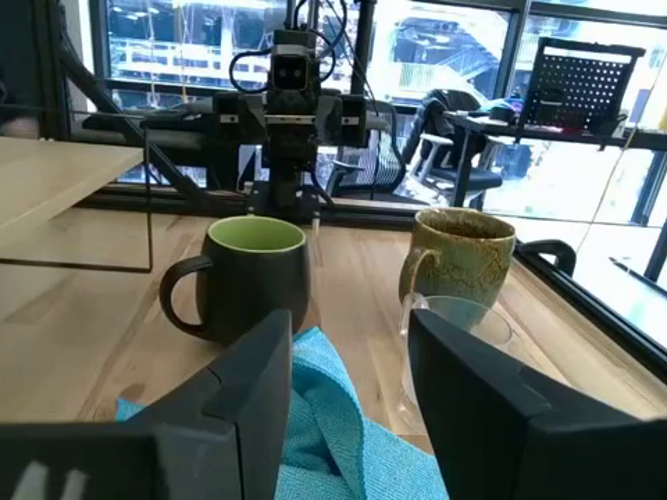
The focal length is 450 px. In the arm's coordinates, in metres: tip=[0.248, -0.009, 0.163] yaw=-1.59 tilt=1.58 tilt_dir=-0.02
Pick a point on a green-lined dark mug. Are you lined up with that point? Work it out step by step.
Green-lined dark mug: pixel (253, 265)
Where the gripper would land if it went straight down: below the image
Gap right in the image ≈ -0.051 m
Gap up in the image ≈ 0.235 m
Image right, in the arm's axes = (cos(yaw), sin(yaw)) = (cos(-1.59), sin(-1.59)) = (-0.019, -1.000)
Image up, in the arm's axes = (-sin(yaw), cos(yaw)) = (1.000, -0.019)
Move = gap right × image right + gap up × image up = -0.051 × (-0.019, -1.000) + 0.235 × (1.000, -0.019) = (0.236, 0.047) m
New position = tip + move = (0.248, -0.009) + (0.236, 0.047) = (0.484, 0.038) m
Length of the move = √(0.236² + 0.047²) = 0.241 m
Lined up (within 0.02 m)? 0.241 ≥ 0.02, so no
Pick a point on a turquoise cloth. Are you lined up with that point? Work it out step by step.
Turquoise cloth: pixel (349, 460)
Where the gripper would land if it went straight down: below the image
Gap right in the image ≈ 0.024 m
Gap up in the image ≈ 0.101 m
Image right, in the arm's axes = (cos(yaw), sin(yaw)) = (cos(-1.59), sin(-1.59)) = (-0.019, -1.000)
Image up, in the arm's axes = (-sin(yaw), cos(yaw)) = (1.000, -0.019)
Move = gap right × image right + gap up × image up = 0.024 × (-0.019, -1.000) + 0.101 × (1.000, -0.019) = (0.101, -0.026) m
New position = tip + move = (0.248, -0.009) + (0.101, -0.026) = (0.349, -0.035) m
Length of the move = √(0.101² + (-0.026)²) = 0.104 m
Lined up (within 0.02 m)? 0.104 ≥ 0.02, so no
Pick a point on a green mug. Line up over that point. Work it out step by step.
Green mug: pixel (457, 264)
Where the gripper would land if it went straight down: below the image
Gap right in the image ≈ 0.137 m
Gap up in the image ≈ 0.306 m
Image right, in the arm's axes = (cos(yaw), sin(yaw)) = (cos(-1.59), sin(-1.59)) = (-0.019, -1.000)
Image up, in the arm's axes = (-sin(yaw), cos(yaw)) = (1.000, -0.019)
Move = gap right × image right + gap up × image up = 0.137 × (-0.019, -1.000) + 0.306 × (1.000, -0.019) = (0.303, -0.143) m
New position = tip + move = (0.248, -0.009) + (0.303, -0.143) = (0.551, -0.152) m
Length of the move = √(0.303² + (-0.143)²) = 0.335 m
Lined up before the move (within 0.02 m)? 0.335 ≥ 0.02, so no
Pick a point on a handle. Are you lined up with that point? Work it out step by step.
Handle: pixel (195, 264)
Where the gripper would land if it went straight down: below the image
Gap right in the image ≈ -0.098 m
Gap up in the image ≈ 0.240 m
Image right, in the arm's axes = (cos(yaw), sin(yaw)) = (cos(-1.59), sin(-1.59)) = (-0.019, -1.000)
Image up, in the arm's axes = (-sin(yaw), cos(yaw)) = (1.000, -0.019)
Move = gap right × image right + gap up × image up = -0.098 × (-0.019, -1.000) + 0.240 × (1.000, -0.019) = (0.242, 0.093) m
New position = tip + move = (0.248, -0.009) + (0.242, 0.093) = (0.490, 0.084) m
Length of the move = √(0.242² + 0.093²) = 0.259 m
Lined up (within 0.02 m)? 0.259 ≥ 0.02, so no
